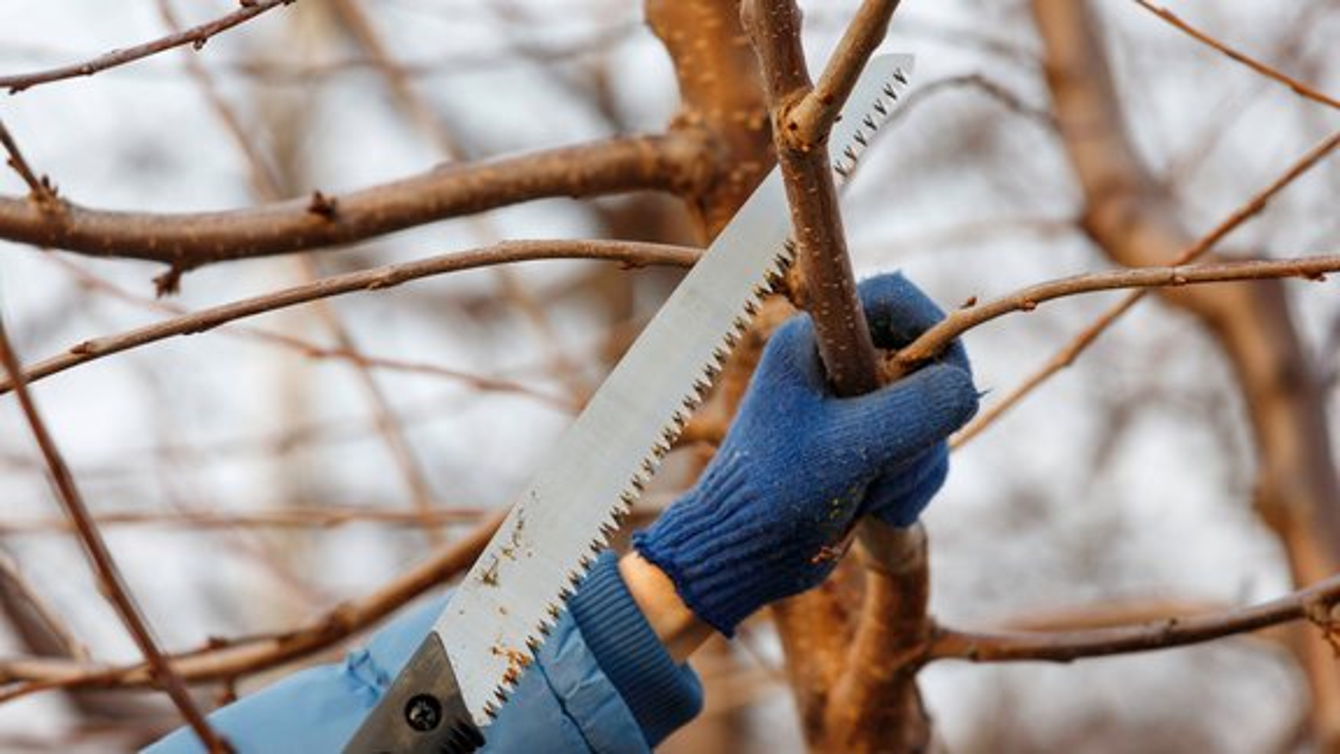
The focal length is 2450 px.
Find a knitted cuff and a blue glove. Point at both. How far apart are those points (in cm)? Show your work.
Knitted cuff: pixel (633, 655), depth ~ 99.3 cm
Blue glove: pixel (810, 466), depth ~ 94.4 cm
Offset across the image ~ 10.4 cm
Depth offset = 99.3 - 94.4 = 4.9 cm
Total distance = sqrt(offset across the image**2 + depth offset**2) = sqrt(10.4**2 + 4.9**2) = 11.5 cm
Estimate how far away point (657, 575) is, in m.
1.006
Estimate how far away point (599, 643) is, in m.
0.991
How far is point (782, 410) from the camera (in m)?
0.949
